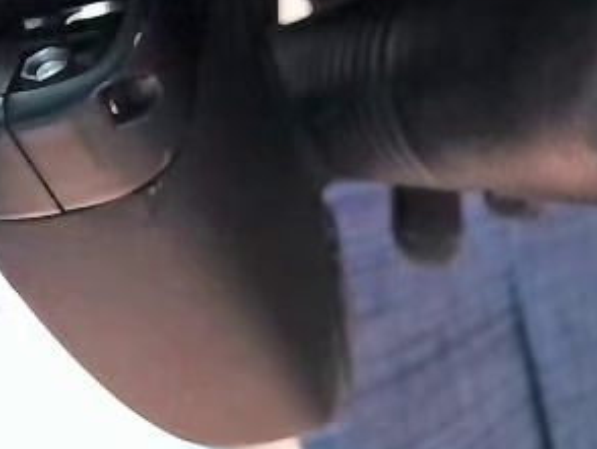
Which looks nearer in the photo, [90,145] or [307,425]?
[90,145]

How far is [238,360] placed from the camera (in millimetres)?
82

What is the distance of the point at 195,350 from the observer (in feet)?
0.263

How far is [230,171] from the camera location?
0.210 feet

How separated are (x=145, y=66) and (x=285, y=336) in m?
0.041

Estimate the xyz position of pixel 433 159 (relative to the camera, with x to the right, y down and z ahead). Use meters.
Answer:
(0.015, -0.007, 0.067)

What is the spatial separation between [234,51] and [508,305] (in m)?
0.239

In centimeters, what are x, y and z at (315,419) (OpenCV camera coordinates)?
(0.3, 2.8, 9.4)

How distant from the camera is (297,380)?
8.7 cm

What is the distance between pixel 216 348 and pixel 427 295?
182 millimetres

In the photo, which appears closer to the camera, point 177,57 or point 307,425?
point 177,57

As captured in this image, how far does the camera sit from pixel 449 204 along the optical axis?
0.465 feet

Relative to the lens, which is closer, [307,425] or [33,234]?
[33,234]

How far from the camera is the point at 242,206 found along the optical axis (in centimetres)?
6.7

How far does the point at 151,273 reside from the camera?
0.069m

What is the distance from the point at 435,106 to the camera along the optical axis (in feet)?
0.209

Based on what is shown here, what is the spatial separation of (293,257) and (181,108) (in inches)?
1.03

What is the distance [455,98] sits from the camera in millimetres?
62

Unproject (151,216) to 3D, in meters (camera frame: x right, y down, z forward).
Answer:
(-0.014, -0.001, 0.062)
